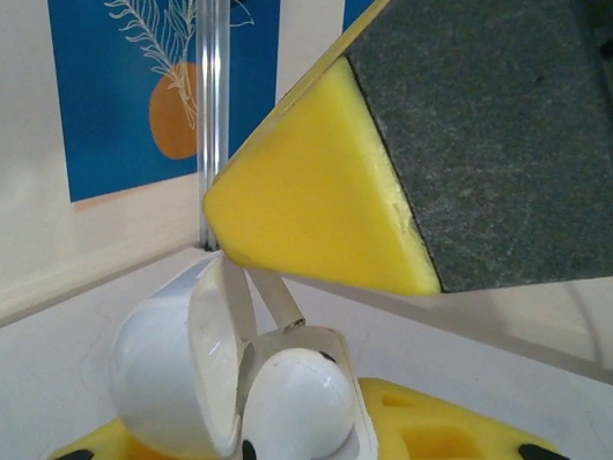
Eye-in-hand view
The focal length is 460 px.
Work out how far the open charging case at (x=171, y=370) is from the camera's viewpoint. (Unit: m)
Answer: 0.050 m
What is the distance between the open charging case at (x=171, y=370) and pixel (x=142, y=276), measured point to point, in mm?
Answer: 699 mm
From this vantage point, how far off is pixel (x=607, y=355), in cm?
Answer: 59.1 cm
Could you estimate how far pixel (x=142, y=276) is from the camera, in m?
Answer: 0.705 m
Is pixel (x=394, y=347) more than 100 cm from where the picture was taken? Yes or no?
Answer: No
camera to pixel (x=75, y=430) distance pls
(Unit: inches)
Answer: 16.3 in
